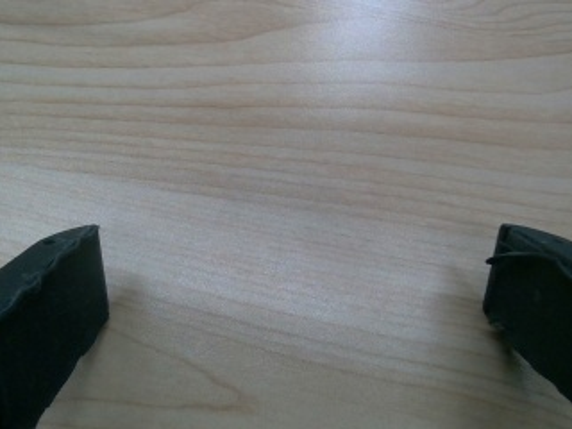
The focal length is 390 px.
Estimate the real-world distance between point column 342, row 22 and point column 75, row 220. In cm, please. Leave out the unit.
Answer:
12.1
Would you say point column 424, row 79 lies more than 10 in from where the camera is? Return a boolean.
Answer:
false
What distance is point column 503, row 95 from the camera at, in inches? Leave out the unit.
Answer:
5.5
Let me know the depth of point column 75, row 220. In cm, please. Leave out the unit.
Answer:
10.7
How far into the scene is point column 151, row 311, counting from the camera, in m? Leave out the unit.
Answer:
0.097
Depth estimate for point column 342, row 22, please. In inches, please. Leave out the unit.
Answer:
6.0
